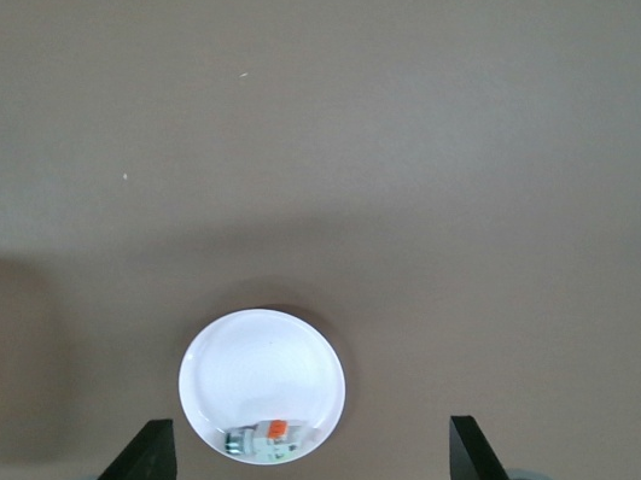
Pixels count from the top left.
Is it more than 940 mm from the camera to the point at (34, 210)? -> No
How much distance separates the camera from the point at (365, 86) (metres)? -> The point at (365, 86) sits about 0.485 m away.
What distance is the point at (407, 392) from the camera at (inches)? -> That's 20.6 in.
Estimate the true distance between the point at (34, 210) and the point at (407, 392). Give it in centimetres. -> That's roughly 46.4 cm.
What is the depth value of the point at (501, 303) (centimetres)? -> Close to 50.2 cm.
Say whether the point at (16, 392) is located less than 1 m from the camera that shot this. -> Yes
